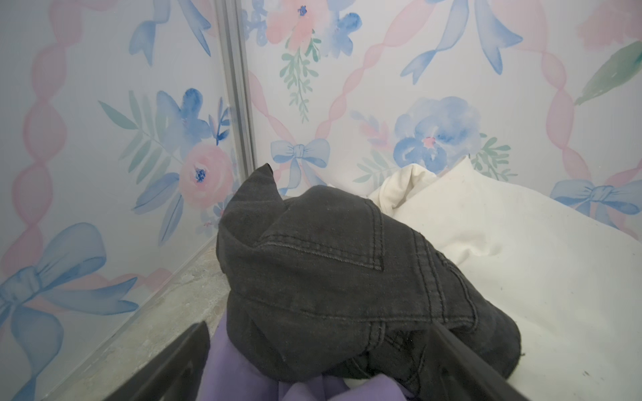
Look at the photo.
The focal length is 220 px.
- How distant is the cloth at pixel 243,380 from the dark grey denim garment at pixel 330,271?
- 97 millimeters
- Which is more close to camera, the dark grey denim garment at pixel 330,271 or point 156,63?
- The dark grey denim garment at pixel 330,271
- Given the cloth at pixel 243,380 and point 326,34, return the one farther from the camera.
- Point 326,34
